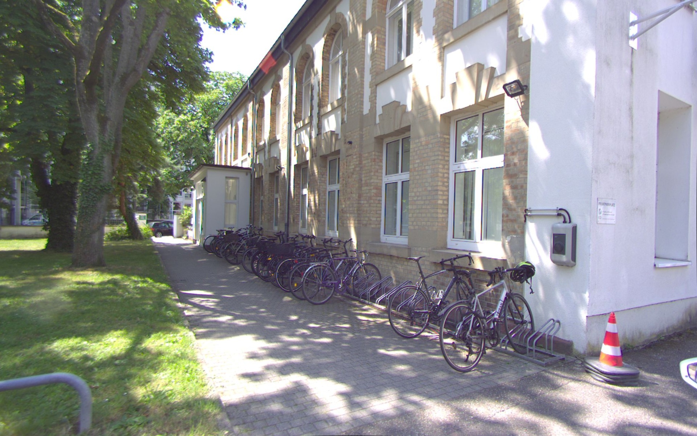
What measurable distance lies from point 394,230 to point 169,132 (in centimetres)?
2952

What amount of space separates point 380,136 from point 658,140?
4903 mm

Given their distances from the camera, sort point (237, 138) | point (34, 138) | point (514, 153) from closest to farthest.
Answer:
point (514, 153)
point (34, 138)
point (237, 138)

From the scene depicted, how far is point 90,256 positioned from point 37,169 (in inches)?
317

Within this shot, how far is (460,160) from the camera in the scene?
608 cm

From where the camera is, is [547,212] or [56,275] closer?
[547,212]

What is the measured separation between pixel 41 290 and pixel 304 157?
23.8ft

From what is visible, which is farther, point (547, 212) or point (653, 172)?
point (653, 172)

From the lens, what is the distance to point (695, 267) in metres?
5.70

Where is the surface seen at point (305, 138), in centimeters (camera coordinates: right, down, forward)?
(-149, -255, 1153)

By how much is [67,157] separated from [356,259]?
10.5m

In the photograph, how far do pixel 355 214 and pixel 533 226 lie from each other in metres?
4.48

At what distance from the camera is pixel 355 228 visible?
845 centimetres

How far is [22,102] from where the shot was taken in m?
10.9

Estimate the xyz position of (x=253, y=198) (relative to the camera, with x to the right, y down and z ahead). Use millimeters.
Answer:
(-4581, -983, 16722)

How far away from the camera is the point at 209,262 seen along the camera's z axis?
38.3ft

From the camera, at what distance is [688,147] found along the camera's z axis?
214 inches

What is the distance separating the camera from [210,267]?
34.8ft

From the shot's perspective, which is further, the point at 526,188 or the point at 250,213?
the point at 250,213

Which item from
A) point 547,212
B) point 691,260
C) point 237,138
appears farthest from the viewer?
point 237,138

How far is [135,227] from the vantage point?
21.6 meters

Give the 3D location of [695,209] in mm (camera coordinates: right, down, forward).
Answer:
(5414, -176, 5618)

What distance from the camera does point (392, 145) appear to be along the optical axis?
8401 mm
